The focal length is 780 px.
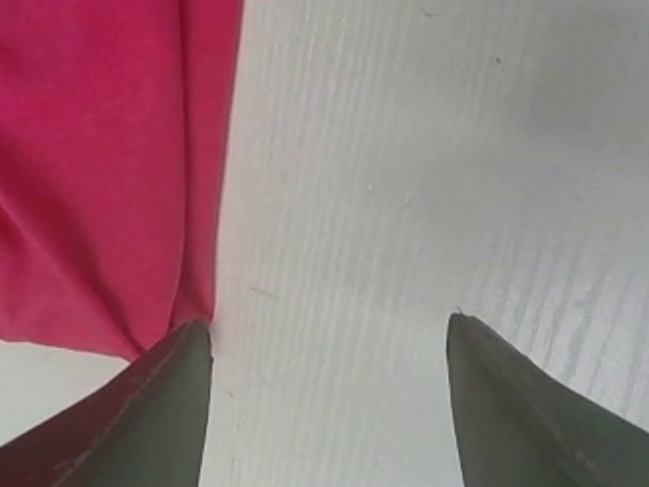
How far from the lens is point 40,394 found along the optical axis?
1.068 feet

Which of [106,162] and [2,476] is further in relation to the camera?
[106,162]

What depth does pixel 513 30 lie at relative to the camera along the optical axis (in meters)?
0.20

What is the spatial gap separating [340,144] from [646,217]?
0.09m

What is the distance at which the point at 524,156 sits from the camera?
0.691ft

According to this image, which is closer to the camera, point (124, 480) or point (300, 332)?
point (124, 480)

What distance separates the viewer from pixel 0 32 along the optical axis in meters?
0.23

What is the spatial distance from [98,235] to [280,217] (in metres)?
0.06

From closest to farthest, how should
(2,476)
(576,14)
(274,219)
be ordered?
(2,476), (576,14), (274,219)

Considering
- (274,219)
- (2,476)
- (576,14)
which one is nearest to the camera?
(2,476)

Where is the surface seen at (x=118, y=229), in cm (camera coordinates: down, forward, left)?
(-0.4, 24.5, 6.4)

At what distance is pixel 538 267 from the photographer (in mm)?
218

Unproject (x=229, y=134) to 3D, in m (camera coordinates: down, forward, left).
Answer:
(-0.034, 0.246, 0.030)

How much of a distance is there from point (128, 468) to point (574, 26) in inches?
6.12

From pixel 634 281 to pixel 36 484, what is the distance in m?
0.17

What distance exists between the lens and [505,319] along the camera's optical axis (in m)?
0.22

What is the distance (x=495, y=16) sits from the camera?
0.20 meters

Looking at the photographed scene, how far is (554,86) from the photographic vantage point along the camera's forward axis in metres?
0.20

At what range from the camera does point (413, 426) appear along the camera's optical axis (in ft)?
0.82

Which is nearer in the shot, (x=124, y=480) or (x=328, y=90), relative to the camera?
(x=124, y=480)

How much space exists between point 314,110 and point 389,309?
65 mm

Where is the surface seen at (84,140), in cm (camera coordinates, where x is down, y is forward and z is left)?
(-3.1, 23.9, 7.3)

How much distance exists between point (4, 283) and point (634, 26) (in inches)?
7.98
